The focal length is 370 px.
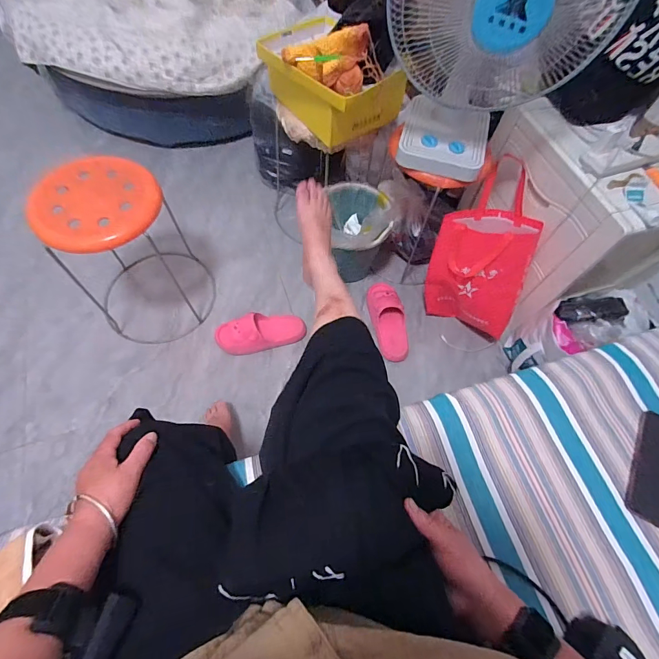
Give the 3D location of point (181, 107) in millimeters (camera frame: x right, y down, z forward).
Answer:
(-603, -902, 1490)

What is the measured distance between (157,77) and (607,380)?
5.482ft

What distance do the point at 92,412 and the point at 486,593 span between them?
1.078 m

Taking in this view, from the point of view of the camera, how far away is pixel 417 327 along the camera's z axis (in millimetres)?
1205

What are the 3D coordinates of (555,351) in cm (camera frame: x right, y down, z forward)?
(59.1, 5.7, 95.9)

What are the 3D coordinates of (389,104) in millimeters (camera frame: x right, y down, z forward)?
(161, -602, 980)

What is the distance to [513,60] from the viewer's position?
1.058m

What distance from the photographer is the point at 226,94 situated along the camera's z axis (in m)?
1.445

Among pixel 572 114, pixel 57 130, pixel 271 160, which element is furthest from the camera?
pixel 57 130

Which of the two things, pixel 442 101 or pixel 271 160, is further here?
pixel 271 160

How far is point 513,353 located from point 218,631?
1.052 metres

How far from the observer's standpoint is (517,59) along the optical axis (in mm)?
1072

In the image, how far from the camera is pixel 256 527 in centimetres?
36.8

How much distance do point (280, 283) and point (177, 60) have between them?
90.7cm

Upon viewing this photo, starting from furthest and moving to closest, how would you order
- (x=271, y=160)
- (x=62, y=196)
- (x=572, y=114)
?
(x=271, y=160) → (x=572, y=114) → (x=62, y=196)

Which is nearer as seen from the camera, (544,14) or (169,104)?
(544,14)

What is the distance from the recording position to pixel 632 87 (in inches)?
38.33

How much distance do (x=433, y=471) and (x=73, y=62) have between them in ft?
5.999

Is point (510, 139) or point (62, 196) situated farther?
point (510, 139)

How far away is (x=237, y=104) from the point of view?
1.522 m

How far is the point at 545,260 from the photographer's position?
1.053 meters

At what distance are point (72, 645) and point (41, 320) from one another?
3.642 ft

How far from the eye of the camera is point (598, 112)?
1012 millimetres
